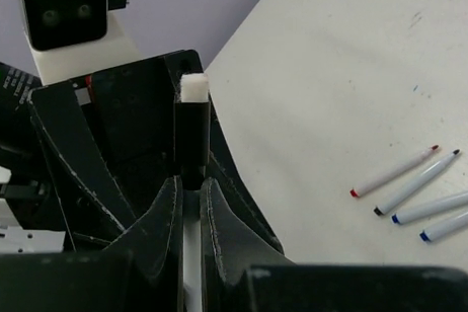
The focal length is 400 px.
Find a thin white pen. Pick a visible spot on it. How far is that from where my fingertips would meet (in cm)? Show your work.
Where the fingertips would meet: at (191, 170), depth ≈ 14.9 cm
Thin white pen: at (377, 181), depth ≈ 37.7 cm
Forward = object depth − fingertip depth = 37.7 − 14.9 = 22.8 cm
Right of the fingertips ≈ 17.4 cm
Down from the fingertips ≈ 3.8 cm
Total distance = √(forward² + right² + down²) = √(22.8² + 17.4² + 3.8²) = 28.9 cm
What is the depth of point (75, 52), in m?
0.218
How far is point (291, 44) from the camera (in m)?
0.570
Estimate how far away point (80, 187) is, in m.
0.173
